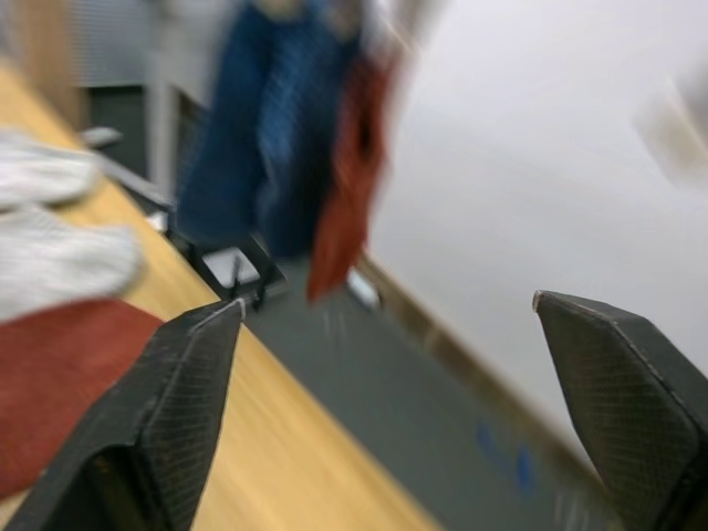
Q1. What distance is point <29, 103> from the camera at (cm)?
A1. 38.0 cm

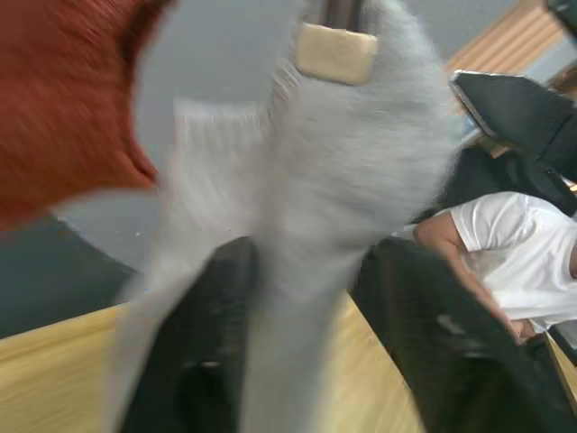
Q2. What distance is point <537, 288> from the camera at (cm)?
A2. 89.7 cm

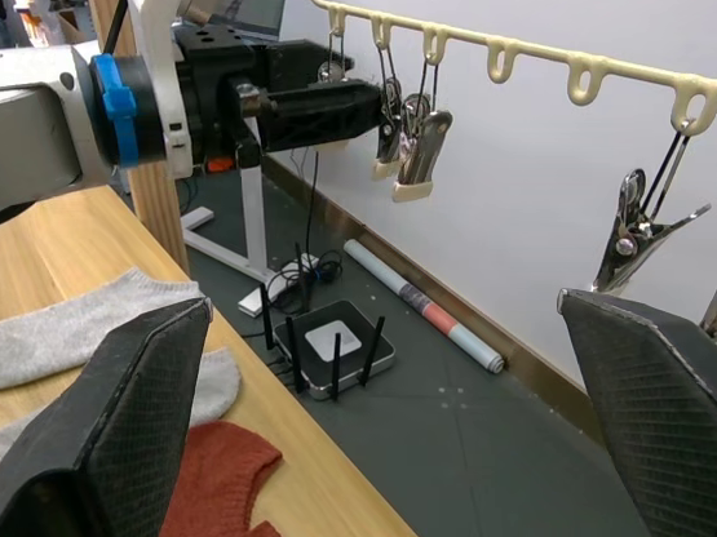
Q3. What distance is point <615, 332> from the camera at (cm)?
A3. 8.7 cm

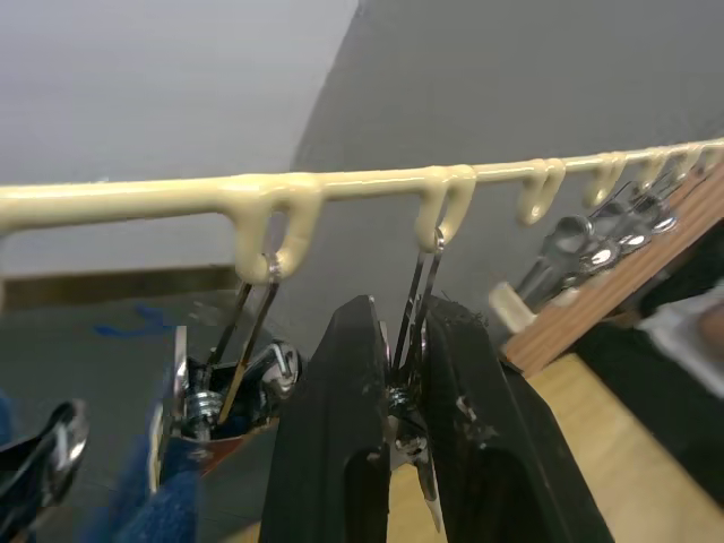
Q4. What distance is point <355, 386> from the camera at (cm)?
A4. 6.7 cm

